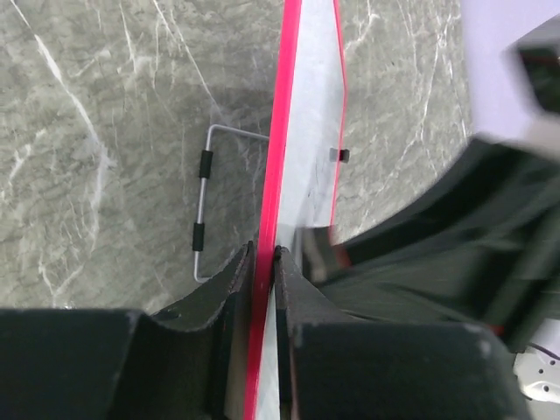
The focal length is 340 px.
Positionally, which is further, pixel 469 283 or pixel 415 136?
pixel 415 136

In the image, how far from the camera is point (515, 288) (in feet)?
0.480

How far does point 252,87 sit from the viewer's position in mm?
353

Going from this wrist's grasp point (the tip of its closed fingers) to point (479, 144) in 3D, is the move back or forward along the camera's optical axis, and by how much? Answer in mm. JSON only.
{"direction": "forward", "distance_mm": 28}

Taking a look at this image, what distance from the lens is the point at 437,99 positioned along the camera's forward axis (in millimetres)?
568

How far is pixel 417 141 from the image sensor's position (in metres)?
0.542

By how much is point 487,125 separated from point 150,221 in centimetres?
68.4

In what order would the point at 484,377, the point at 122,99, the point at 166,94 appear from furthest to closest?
the point at 166,94, the point at 122,99, the point at 484,377

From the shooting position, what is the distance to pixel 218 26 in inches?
12.78

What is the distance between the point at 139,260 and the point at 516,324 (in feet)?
0.895

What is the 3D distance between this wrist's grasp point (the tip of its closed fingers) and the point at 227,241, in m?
0.208

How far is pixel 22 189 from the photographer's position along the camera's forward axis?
0.245m

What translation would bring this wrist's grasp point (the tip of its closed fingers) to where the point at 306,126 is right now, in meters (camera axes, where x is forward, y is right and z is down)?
(0.027, 0.020, -0.062)

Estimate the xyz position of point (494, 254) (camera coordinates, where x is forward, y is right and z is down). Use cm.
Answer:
(15.1, 9.6, 1.9)

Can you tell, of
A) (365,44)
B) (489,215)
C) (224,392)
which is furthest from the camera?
(365,44)

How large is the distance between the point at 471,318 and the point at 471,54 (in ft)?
2.083

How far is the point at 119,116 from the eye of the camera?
0.918ft

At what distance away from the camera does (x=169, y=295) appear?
12.53 inches

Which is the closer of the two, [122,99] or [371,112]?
[122,99]

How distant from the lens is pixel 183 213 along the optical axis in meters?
0.320

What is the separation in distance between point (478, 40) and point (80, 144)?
0.698 m

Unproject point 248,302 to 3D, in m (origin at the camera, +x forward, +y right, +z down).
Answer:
(0.119, -0.011, 0.031)

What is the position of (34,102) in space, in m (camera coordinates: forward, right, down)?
(0.245, -0.177, -0.079)

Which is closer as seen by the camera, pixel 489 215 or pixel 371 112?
pixel 489 215

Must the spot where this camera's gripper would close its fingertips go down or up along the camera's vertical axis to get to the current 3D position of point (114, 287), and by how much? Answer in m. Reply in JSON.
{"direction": "down", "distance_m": 0.046}

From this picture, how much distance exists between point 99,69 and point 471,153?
0.271 m

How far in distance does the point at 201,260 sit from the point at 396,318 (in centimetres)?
21.3
